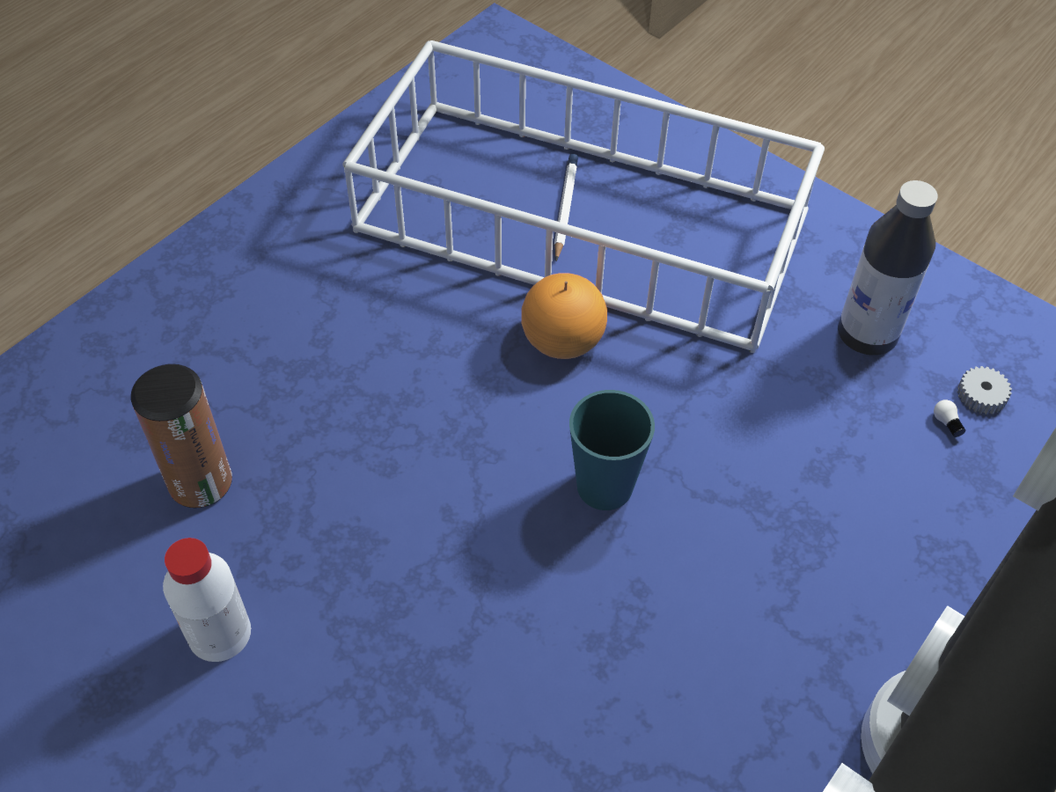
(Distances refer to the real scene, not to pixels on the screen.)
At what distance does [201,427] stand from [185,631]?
0.506 ft

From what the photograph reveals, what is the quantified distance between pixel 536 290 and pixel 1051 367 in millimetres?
472

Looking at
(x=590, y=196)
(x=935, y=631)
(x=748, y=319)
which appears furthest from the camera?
(x=590, y=196)

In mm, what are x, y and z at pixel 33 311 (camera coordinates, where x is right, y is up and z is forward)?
(-895, 154, 2255)

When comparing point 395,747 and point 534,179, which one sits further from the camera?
point 534,179

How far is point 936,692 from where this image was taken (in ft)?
1.610

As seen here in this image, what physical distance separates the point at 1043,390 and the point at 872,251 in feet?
0.710

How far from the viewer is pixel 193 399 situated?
933 millimetres

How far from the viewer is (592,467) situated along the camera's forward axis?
97.3cm

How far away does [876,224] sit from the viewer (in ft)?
3.438

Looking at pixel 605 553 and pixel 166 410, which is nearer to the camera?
pixel 166 410

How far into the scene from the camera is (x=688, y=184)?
1.260m

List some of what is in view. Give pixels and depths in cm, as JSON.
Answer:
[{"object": "can", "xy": [182, 435], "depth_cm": 94.4}, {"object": "pencil", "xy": [566, 201], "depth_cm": 123.1}]

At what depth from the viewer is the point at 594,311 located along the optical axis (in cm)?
108.3

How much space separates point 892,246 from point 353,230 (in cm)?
50.9

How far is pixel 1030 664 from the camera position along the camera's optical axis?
476 millimetres

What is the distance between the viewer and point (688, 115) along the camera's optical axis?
1.192 meters

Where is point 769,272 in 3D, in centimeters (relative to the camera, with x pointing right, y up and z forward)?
(20.8, 10.6, 107.2)
